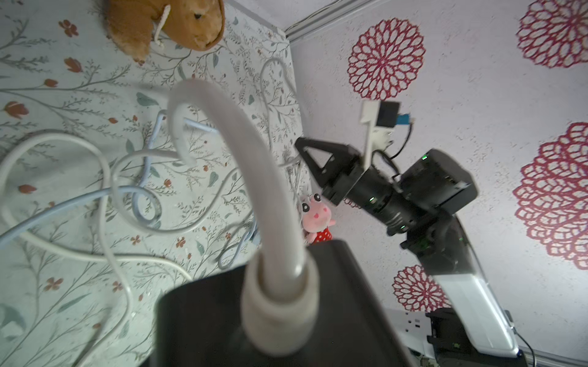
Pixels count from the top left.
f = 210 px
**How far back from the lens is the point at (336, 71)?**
70.2 cm

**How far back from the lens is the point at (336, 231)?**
81.0 cm

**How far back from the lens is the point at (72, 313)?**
22.3 cm

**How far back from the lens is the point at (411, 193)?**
27.3 cm

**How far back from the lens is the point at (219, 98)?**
6.6 cm

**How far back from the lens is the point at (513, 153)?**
52.5 cm

